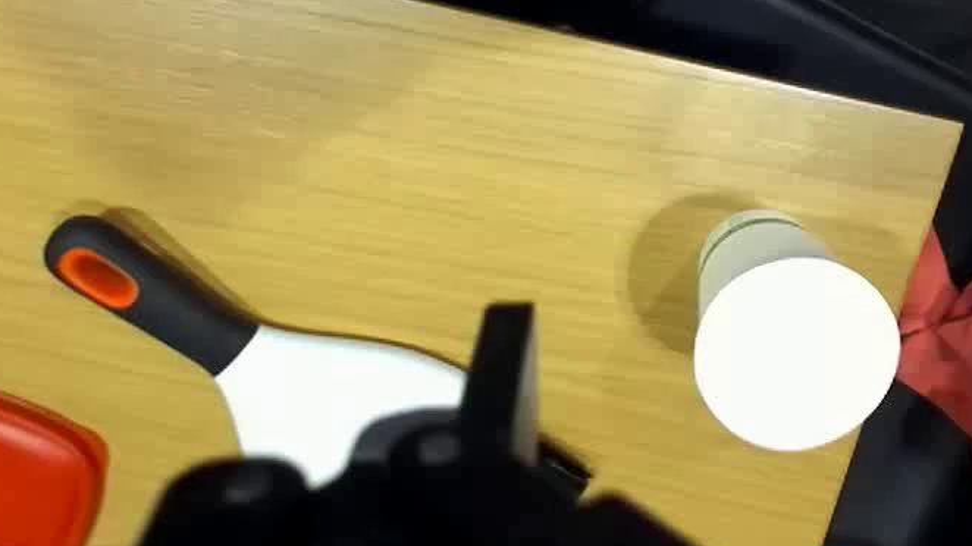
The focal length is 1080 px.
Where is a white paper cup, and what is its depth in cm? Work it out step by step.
Pixel: (795, 351)
Endpoints: (697, 326), (899, 338)
Span in pixels = √((899 - 697)² + (338 - 326)²) = 202 px
Real span ≈ 8.9 cm
Distance = focal length · real span / span in pixels = 1080 · 8.9 / 202 = 47.6 cm
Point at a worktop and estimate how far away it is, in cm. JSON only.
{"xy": [438, 163], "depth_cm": 53.3}
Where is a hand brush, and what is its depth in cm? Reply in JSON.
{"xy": [313, 391], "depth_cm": 54.8}
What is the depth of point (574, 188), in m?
0.540
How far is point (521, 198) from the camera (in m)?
0.541
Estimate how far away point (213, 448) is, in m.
0.582
